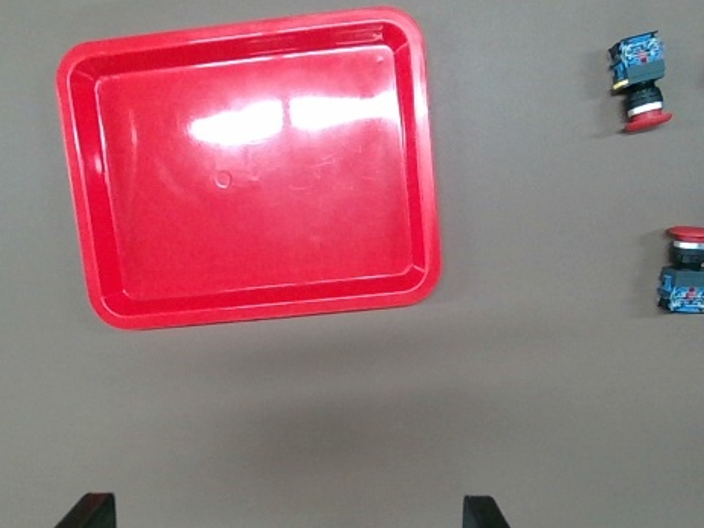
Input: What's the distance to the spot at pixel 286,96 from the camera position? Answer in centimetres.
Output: 55.1 cm
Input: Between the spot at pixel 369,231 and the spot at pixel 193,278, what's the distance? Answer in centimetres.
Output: 17.8 cm
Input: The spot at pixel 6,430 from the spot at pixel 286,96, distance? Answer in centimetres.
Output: 44.5 cm
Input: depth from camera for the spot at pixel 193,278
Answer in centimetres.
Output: 57.0 cm
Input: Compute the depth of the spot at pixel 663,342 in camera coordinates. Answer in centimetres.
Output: 58.0 cm
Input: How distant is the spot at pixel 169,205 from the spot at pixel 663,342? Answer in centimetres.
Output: 49.8 cm
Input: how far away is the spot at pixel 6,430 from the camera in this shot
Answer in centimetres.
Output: 58.7 cm
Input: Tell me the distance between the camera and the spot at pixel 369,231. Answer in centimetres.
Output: 56.6 cm
